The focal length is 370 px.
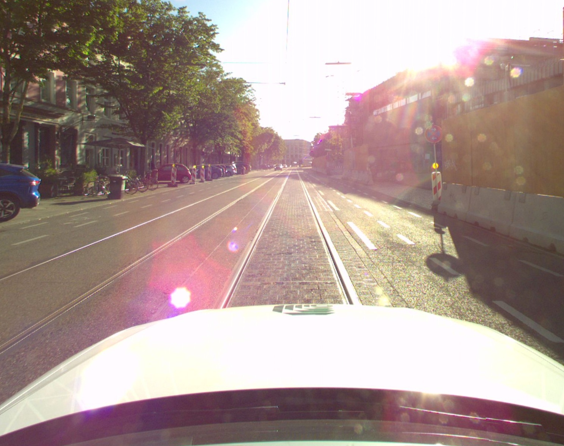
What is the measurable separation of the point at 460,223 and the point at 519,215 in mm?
2035

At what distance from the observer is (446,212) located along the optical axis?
11520 millimetres

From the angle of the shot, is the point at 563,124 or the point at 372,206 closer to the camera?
the point at 563,124

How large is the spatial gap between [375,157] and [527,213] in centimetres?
2268

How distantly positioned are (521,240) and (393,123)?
6925cm

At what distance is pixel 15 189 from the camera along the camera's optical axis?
1073cm

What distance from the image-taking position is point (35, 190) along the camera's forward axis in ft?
37.1

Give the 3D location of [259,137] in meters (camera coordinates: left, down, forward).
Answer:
(3.92, -15.41, 64.91)

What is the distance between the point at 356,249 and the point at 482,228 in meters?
4.56

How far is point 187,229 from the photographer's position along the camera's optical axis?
8650 mm

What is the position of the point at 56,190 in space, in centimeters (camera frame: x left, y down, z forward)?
(994, -155, 1666)

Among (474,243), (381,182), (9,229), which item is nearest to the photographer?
(474,243)

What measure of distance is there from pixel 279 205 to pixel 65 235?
6.79m

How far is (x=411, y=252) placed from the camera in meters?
6.45

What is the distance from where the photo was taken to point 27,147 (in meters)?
19.9

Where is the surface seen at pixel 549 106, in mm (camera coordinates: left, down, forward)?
(-5070, -2173, 6466)

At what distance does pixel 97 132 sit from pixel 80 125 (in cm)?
204

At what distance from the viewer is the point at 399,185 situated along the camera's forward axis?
25010mm

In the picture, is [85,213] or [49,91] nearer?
[85,213]

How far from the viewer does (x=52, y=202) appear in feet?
49.5

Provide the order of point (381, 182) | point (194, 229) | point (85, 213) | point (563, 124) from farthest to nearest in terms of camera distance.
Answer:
point (381, 182) → point (85, 213) → point (194, 229) → point (563, 124)

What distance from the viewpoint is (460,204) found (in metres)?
10.5
